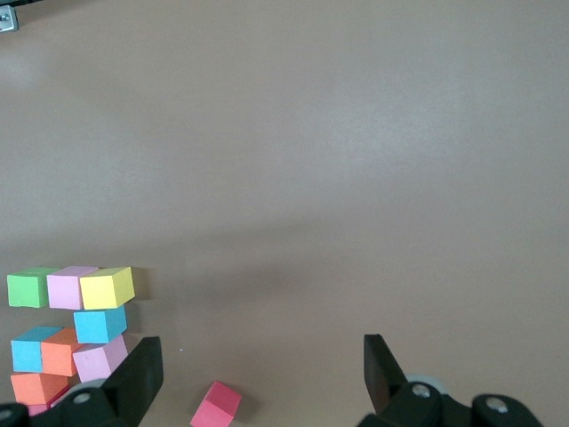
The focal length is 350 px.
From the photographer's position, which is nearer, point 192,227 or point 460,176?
point 460,176

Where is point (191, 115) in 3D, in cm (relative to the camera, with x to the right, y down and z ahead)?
(-16.7, -17.6, 60.5)

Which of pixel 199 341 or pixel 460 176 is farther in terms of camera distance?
pixel 199 341

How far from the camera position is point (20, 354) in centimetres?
63.0

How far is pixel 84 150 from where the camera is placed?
636mm

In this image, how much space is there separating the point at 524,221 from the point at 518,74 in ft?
0.775

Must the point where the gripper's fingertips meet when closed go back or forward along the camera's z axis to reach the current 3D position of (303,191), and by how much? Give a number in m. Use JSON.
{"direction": "forward", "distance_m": 0.434}

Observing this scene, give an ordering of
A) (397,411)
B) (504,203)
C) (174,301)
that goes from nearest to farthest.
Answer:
(397,411) → (504,203) → (174,301)

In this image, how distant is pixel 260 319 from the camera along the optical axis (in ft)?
2.082

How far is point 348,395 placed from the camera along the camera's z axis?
0.633 meters

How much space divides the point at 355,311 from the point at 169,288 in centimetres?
34.7

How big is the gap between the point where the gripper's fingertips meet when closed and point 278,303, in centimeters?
47.4

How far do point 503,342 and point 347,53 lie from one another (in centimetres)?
55.9

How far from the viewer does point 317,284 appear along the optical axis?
0.614 m

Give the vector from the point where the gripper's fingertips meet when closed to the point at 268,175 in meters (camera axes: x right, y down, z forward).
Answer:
(-0.021, -0.128, 0.438)

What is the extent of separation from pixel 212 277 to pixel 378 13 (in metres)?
0.531

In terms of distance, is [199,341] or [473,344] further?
[199,341]

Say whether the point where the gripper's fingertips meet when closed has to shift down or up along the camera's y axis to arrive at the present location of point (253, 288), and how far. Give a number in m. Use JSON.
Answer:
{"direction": "down", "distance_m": 0.075}

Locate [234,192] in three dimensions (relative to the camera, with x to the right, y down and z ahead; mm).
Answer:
(-93, -39, 612)

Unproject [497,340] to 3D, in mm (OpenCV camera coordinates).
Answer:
(366, 217, 591)

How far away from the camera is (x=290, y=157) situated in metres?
0.594

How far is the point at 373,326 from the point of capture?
2.007 ft

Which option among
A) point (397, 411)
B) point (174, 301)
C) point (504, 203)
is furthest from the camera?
point (174, 301)

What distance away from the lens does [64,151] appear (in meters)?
0.640

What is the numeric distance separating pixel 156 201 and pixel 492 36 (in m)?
0.625

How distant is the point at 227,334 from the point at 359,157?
1.325ft

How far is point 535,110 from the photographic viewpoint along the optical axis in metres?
0.541
